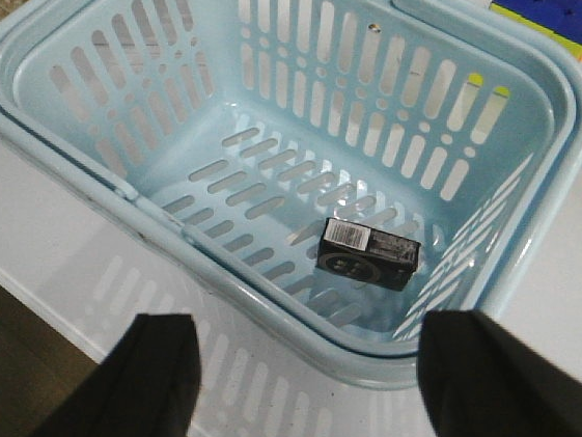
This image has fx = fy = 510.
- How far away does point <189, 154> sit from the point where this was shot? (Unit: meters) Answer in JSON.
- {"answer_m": 0.476}
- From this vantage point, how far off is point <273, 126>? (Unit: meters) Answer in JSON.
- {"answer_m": 0.492}
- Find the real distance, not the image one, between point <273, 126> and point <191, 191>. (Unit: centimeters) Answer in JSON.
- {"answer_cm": 10.2}
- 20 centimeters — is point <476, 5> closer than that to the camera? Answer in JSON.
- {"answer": false}
